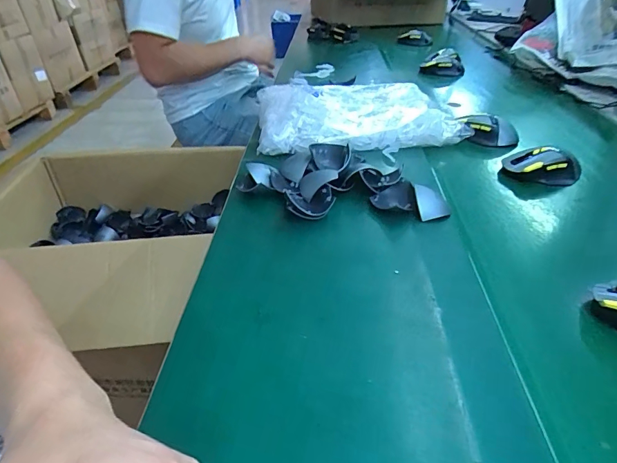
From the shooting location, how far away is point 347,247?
0.468 metres

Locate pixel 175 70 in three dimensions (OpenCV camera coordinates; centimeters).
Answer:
(-41.5, -50.3, 124.2)

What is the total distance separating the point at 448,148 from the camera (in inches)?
26.53

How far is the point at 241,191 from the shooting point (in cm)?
55.0

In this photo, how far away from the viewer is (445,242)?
1.522 feet

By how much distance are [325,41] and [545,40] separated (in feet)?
2.473

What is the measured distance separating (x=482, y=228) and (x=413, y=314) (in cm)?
17.5

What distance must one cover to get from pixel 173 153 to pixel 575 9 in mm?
1093

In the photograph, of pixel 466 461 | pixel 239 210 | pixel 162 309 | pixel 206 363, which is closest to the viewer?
pixel 466 461

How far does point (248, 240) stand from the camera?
49.2 centimetres

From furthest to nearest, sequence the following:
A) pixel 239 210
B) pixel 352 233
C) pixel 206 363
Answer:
1. pixel 239 210
2. pixel 352 233
3. pixel 206 363

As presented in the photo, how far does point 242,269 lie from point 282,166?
0.199 m

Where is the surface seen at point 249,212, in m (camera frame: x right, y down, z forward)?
(-0.080, -0.025, 0.531)

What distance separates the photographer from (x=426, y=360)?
340 millimetres

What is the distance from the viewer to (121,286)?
685mm

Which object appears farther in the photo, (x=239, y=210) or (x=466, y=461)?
(x=239, y=210)

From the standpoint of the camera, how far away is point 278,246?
47.7 centimetres

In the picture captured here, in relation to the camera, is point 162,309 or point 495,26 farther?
point 495,26

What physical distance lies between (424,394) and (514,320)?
13.5 centimetres

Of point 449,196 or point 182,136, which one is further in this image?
point 182,136

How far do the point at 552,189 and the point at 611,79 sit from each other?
1.683 feet

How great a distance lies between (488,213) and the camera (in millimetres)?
512

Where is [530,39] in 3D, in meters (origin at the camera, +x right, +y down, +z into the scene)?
(0.585, -0.506, 1.040)
